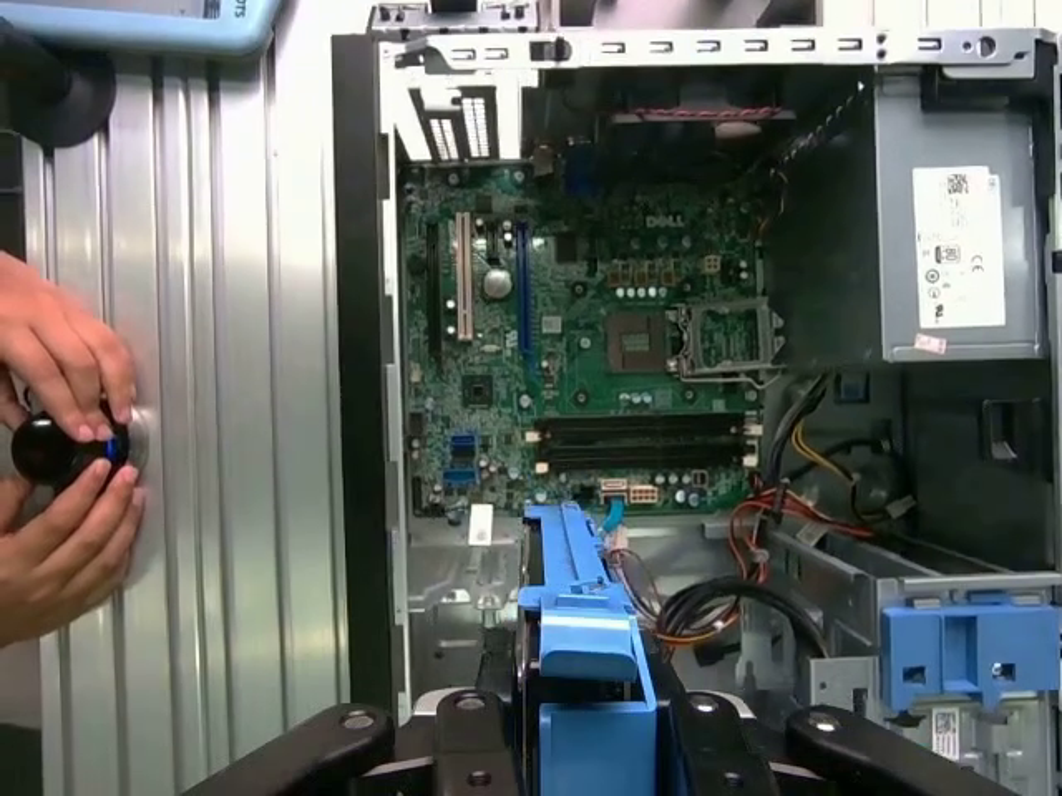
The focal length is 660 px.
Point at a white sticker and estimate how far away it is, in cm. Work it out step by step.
Location: (956, 199)
Edges: (956, 168), (963, 327)
Size in pixels = sqrt((963 - 956)^2 + (327 - 168)^2) = 159 px
True size: about 7.8 cm
Depth = focal length * true size / size in pixels = 660 * 7.8 / 159 = 32.4 cm
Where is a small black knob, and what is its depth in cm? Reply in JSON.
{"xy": [50, 460], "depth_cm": 41.6}
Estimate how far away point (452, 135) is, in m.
0.39
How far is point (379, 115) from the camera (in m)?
0.30
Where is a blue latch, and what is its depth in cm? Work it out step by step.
Location: (979, 650)
Edges: (968, 604), (971, 697)
Size in pixels = sqrt((971 - 968)^2 + (697 - 604)^2) = 93 px
True size: about 4.3 cm
Depth = focal length * true size / size in pixels = 660 * 4.3 / 93 = 30.5 cm
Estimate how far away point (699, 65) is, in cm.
29.8
